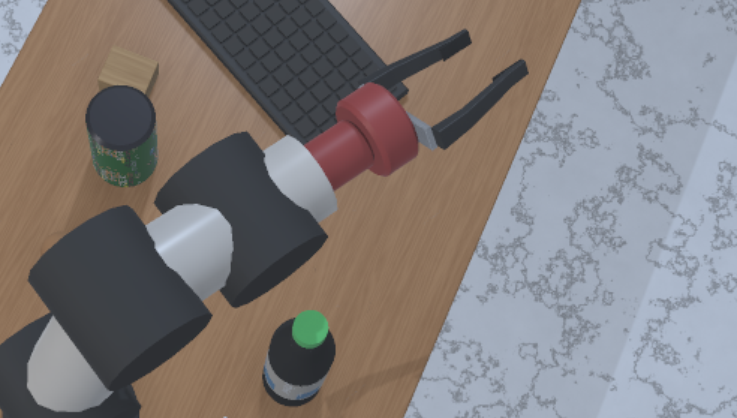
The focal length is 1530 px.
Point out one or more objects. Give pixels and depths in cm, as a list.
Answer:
- block (128, 71): 155.5 cm
- can (122, 135): 144.0 cm

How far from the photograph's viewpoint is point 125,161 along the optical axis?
1469 millimetres

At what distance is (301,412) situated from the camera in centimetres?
150.7

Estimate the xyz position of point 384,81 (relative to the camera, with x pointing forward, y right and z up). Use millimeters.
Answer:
(1335, 14, 110)

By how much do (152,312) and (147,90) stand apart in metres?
0.476

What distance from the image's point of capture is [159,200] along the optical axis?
4.036 ft

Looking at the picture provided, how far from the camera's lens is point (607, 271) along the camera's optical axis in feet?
8.024

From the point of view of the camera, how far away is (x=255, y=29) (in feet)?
5.255

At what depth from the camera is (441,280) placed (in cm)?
156.2

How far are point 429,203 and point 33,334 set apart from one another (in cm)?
47.1

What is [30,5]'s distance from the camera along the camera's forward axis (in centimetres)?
246.3

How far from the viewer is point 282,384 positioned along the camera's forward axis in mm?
1413

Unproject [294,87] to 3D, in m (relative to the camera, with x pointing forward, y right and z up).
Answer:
(1.586, -0.077, 0.125)
